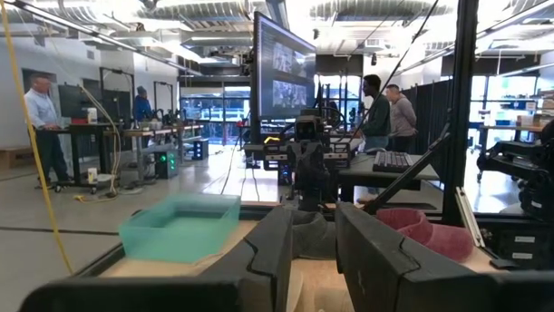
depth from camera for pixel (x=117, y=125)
4.398 m
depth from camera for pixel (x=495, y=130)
4.692 m
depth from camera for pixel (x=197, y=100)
5.678 m
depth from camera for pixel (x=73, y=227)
2.863 m
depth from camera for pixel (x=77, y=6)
4.075 m
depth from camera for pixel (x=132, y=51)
5.272 m
